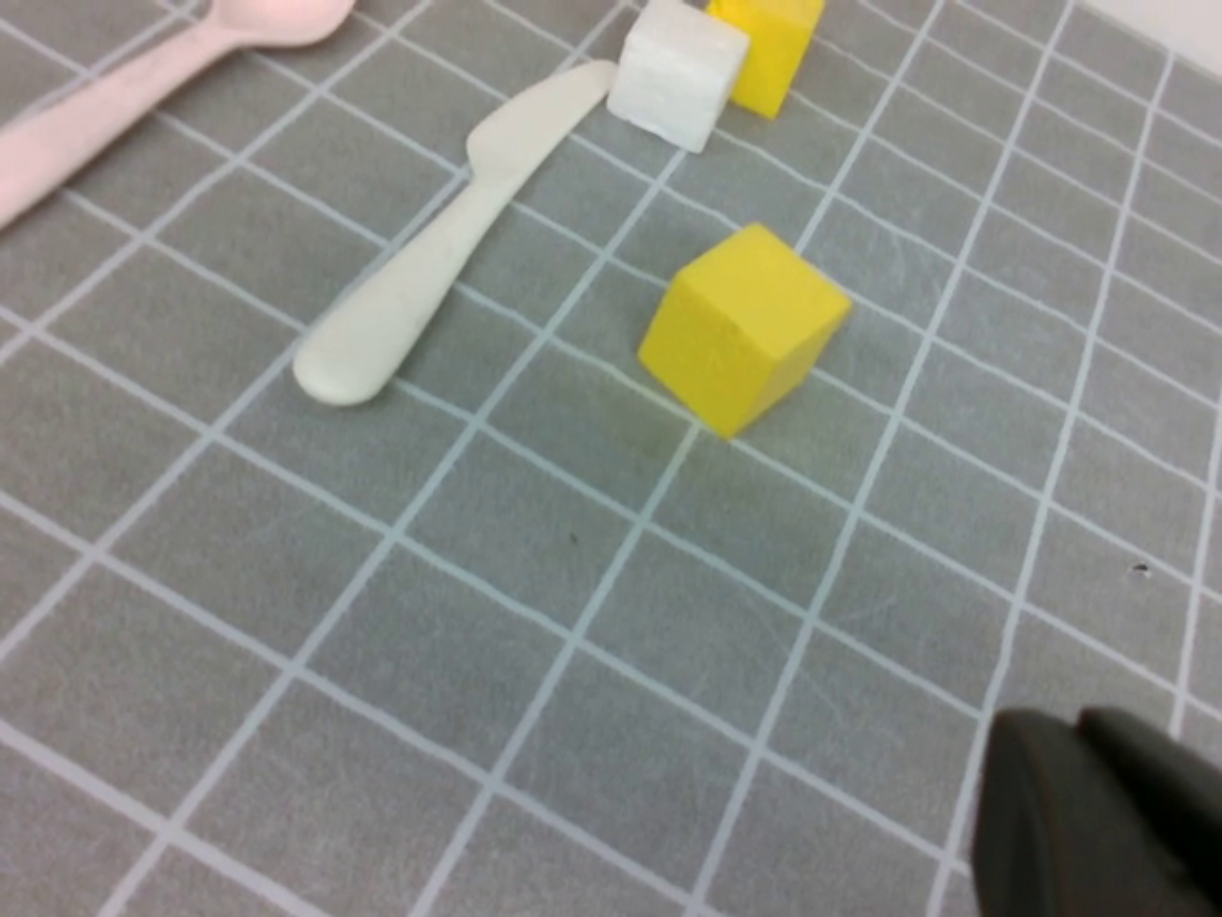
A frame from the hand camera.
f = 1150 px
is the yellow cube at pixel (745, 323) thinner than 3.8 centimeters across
no
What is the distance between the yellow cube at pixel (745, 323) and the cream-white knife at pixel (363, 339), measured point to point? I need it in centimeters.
9 centimeters
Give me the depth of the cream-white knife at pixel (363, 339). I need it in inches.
Estimated at 11 inches.
